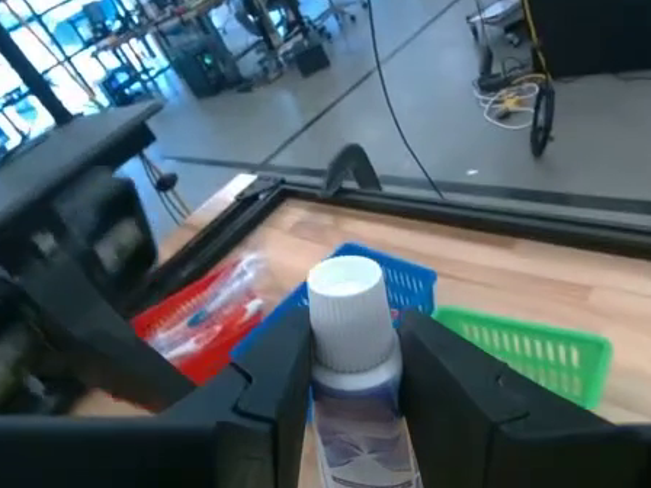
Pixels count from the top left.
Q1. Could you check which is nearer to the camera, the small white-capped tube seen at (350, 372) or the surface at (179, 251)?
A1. small white-capped tube seen at (350, 372)

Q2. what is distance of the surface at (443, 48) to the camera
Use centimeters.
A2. 325.6

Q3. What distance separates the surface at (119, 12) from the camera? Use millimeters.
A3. 4234

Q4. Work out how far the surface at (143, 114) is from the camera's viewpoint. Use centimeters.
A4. 91.4

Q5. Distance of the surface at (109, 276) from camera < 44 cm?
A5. Yep.

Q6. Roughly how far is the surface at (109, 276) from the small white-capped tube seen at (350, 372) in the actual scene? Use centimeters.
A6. 12.9

